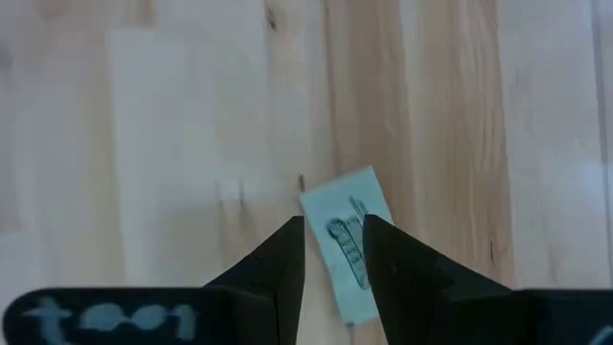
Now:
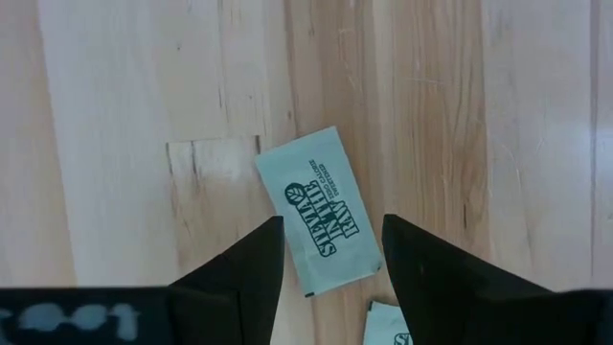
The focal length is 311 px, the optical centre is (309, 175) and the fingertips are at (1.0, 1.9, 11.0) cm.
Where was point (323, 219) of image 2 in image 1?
[362, 253]
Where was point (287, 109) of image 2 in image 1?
[329, 151]
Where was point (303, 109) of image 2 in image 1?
[343, 152]
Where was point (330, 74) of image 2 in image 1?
[368, 120]
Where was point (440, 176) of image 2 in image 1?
[467, 214]
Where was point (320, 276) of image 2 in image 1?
[359, 308]
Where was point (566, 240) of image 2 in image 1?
[586, 272]
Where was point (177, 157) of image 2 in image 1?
[227, 192]
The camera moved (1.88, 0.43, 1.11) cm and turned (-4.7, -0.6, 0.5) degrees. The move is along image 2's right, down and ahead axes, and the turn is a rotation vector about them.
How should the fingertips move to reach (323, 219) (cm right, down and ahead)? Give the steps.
Match in image 1: (362, 253)
Lens distortion: small
Corrected for the turn = (362, 253) rotated by (4.7, 0.6, -0.5) degrees = (365, 226)
Shift in x = 365 - 323 = 42 px
Pixels from centre = 365 - 309 = 56 px
Depth = (focal length * move right - pixels from centre * move ahead) / shift = (311 * 1.88 - 56 * 1.11) / 42 = (584.68 - 62.16) / 42 = 522.52 / 42 = 12.4 cm
Right of the camera = (x - centre x) * depth / focal length = (323 - 309) * 12.4 / 311 = 0.6 cm
Down from the camera = (y - centre y) * depth / focal length = (219 - 175) * 12.4 / 311 = 1.8 cm
Offset = (right, down, depth) - fingertips = (0.6, 1.8, 12.4) - (1.0, 1.9, 11.0) = (-0.4, -0.1, 1.4) cm
Would the fingertips close on that exact spot? no
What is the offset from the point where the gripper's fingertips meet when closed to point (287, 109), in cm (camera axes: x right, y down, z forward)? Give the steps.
Match in image 1: (329, 151)
Lens distortion: small
Corrected for the turn = (329, 151) rotated by (4.7, 0.6, -0.5) degrees = (332, 125)
Shift in x = 332 - 287 = 45 px
Pixels from centre = 332 - 309 = 23 px
Depth = (focal length * move right - pixels from centre * move ahead) / shift = (311 * 1.88 - 23 * 1.11) / 45 = (584.68 - 25.53) / 45 = 559.15 / 45 = 12.4 cm
Right of the camera = (x - centre x) * depth / focal length = (287 - 309) * 12.4 / 311 = -0.9 cm
Down from the camera = (y - centre y) * depth / focal length = (109 - 175) * 12.4 / 311 = -2.6 cm
Offset = (right, down, depth) - fingertips = (-0.9, -2.6, 12.4) - (1.0, 1.9, 11.0) = (-1.9, -4.5, 1.4) cm
Would the fingertips close on that exact spot? no
